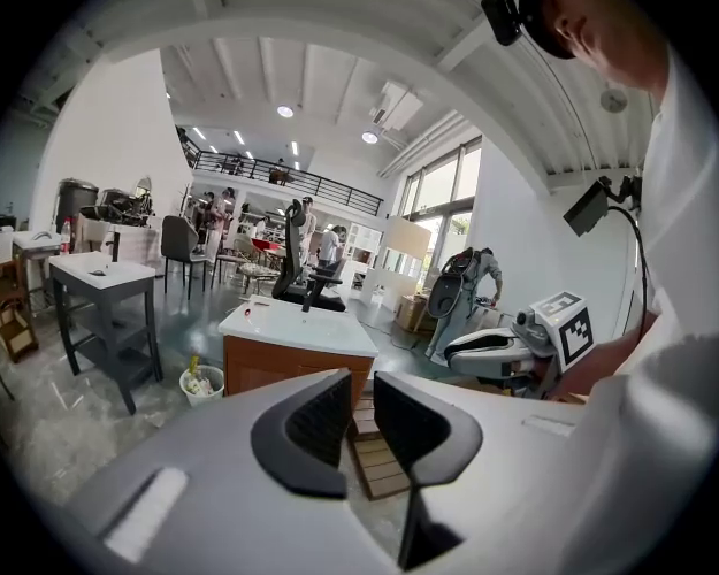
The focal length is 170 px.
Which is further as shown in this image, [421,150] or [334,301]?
[421,150]

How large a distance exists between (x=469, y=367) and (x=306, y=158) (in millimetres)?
8139

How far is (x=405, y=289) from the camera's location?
368.4cm

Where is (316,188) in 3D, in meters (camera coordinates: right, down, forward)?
(-1.623, -3.791, 5.991)

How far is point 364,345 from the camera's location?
0.71 m

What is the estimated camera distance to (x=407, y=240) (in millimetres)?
3462

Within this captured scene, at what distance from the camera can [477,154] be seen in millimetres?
2945

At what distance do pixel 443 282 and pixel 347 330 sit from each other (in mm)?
1214

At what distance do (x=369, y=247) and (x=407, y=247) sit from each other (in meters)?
2.08

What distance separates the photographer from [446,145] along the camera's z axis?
143.93 inches

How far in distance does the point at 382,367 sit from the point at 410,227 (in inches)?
114.00

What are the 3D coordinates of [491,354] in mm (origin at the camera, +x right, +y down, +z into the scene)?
(154, 79, 166)

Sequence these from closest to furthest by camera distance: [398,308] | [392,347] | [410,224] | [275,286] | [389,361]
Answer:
[275,286], [389,361], [392,347], [398,308], [410,224]

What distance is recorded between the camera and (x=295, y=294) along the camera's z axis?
1.26 metres

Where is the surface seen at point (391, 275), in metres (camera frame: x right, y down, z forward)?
(0.674, -0.255, 3.588)

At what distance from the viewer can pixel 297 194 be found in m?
5.81

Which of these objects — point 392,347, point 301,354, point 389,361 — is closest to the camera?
point 301,354

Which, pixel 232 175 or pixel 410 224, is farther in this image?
pixel 232 175

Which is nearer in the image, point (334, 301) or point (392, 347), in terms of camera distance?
point (334, 301)

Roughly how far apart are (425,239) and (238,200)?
641.2cm

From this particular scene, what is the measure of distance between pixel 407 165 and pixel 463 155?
2355 mm

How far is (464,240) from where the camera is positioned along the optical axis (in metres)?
3.18

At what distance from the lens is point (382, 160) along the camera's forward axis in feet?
20.63
